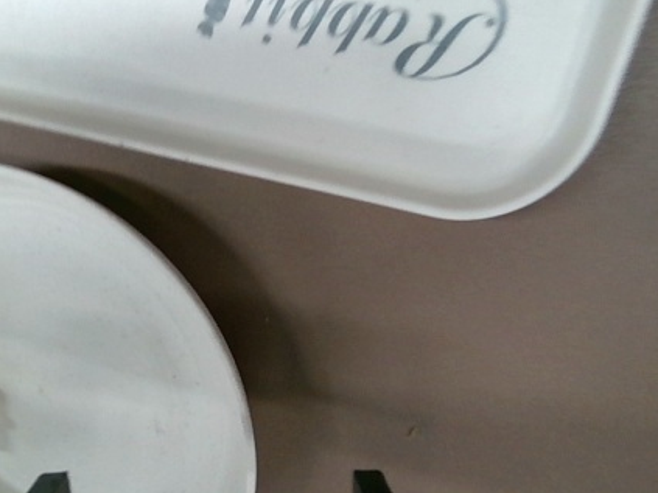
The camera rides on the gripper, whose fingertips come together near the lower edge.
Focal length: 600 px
Query: Is the tool tip left of the plate located at <94, 363>?
Result: no
Query: How far above or below the gripper's pointing line does the plate located at <94, 363> sit in the in-hand camera? Give it in centimetres.
Result: up: 1.5 centimetres
Query: Approach-axis distance from fingertips to the plate located at <94, 363>, please. Give it in centimetres.
Result: 7.8 centimetres
